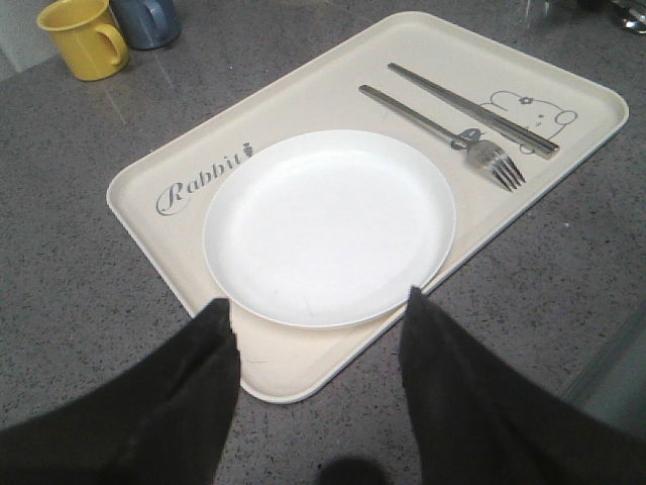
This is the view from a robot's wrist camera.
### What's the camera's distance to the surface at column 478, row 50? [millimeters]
That's 495 mm.

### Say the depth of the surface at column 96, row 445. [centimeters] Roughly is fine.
Depth: 6 cm.

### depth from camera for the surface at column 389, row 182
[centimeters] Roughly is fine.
39 cm.

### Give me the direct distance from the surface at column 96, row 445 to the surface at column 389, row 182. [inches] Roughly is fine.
That's roughly 14 in.

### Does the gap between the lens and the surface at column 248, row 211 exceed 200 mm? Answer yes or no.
Yes.

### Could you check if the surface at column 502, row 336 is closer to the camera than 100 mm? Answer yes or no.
No.

